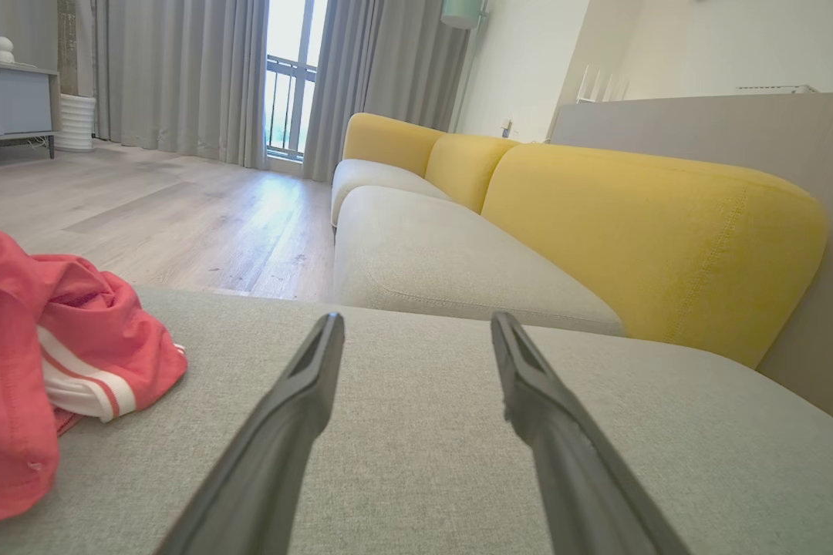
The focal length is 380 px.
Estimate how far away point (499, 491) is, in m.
0.233
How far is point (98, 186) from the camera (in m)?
1.858
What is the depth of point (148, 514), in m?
0.176
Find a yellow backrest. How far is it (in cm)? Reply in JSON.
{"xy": [687, 237], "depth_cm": 71.7}
